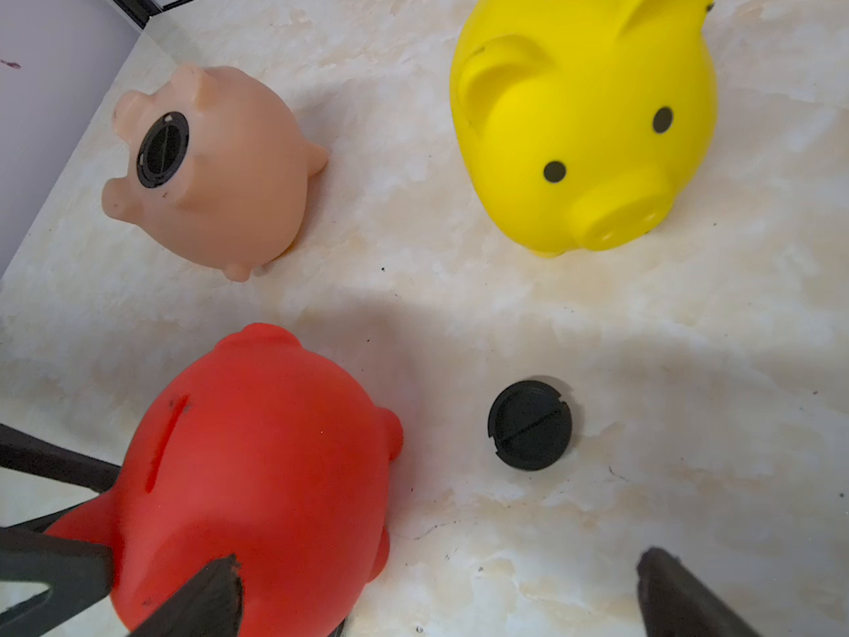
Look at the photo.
If the photo were flipped upside down, which of the peach piggy bank at (212, 188) or the red piggy bank at (265, 445) would end up nearer the bottom edge?
1: the red piggy bank
2: the peach piggy bank
Answer: 2: the peach piggy bank
If x-coordinates increased from the right edge toward the left edge, would the yellow piggy bank at (583, 97) have a higher x-coordinate than the peach piggy bank at (212, 188)?
1: yes
2: no
Answer: 2: no
When adding a border on one side to centre the red piggy bank at (265, 445), which side gets the border, right or left?
1: right
2: left
Answer: 2: left
Which direction, left or right in the image, do you nudge the yellow piggy bank at (583, 97) to move it nearer the red piggy bank at (265, 445)?
1: left
2: right
Answer: 1: left
To get closer to the peach piggy bank at (212, 188), which way should the gripper slide sideways in the camera's view, left or right?
1: right
2: left
Answer: 2: left
